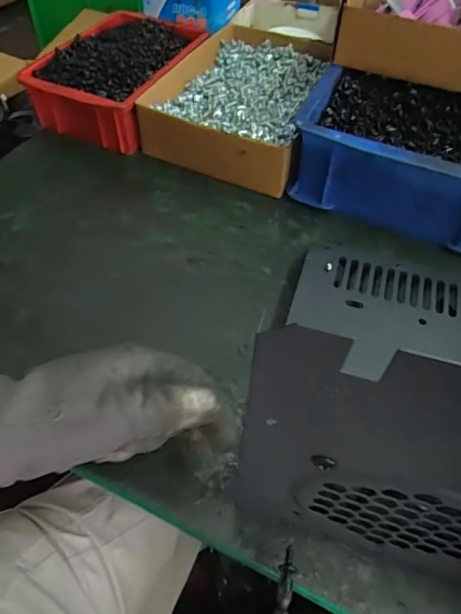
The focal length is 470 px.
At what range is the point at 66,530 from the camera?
404mm

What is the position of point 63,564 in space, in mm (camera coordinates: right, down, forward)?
(-138, 213, 387)

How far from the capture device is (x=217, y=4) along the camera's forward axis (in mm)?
566

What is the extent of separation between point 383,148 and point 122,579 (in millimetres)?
425

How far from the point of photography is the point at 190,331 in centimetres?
37.2

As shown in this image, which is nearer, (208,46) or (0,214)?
(0,214)

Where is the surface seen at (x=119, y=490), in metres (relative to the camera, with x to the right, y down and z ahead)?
(-0.069, 0.114, 0.291)

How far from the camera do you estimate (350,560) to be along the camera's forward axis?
26.8 cm

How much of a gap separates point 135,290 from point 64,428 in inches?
7.16

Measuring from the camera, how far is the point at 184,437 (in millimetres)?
307

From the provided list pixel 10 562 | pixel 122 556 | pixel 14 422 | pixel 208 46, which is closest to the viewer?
pixel 14 422

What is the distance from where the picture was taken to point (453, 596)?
0.26m

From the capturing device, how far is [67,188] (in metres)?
0.47

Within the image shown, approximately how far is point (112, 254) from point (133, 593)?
0.30m

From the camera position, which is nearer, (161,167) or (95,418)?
(95,418)

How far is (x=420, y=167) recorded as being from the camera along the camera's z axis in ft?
1.23

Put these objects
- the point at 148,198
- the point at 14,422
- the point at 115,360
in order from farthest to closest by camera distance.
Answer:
1. the point at 148,198
2. the point at 115,360
3. the point at 14,422

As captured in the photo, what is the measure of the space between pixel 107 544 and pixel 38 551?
0.181 ft

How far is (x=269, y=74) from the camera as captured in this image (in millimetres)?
556

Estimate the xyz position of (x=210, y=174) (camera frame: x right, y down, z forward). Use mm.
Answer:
(-20, -134, 471)

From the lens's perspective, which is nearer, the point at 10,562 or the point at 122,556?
the point at 10,562

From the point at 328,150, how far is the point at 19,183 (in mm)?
300

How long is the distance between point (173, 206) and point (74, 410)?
10.85 inches
